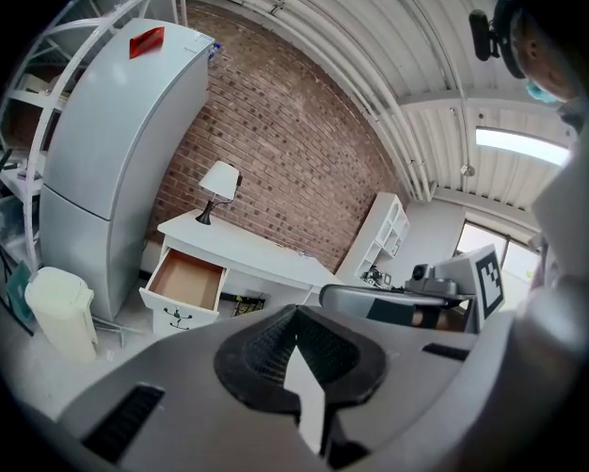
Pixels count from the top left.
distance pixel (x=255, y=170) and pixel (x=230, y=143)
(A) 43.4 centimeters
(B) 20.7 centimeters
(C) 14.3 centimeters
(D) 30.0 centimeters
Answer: D
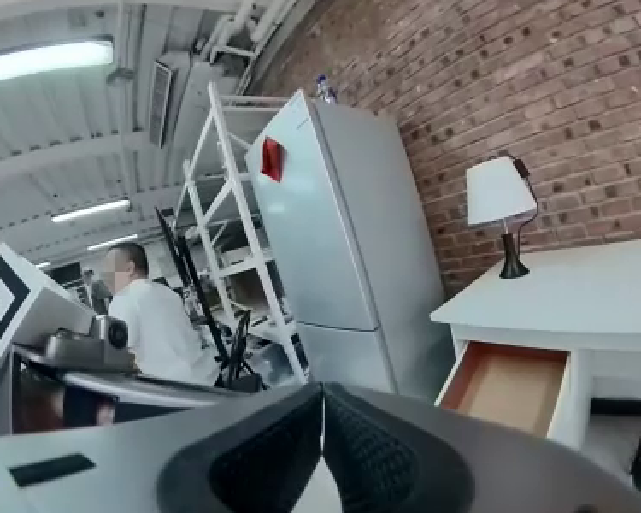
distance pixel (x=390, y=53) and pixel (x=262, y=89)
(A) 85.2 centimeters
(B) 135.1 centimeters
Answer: B
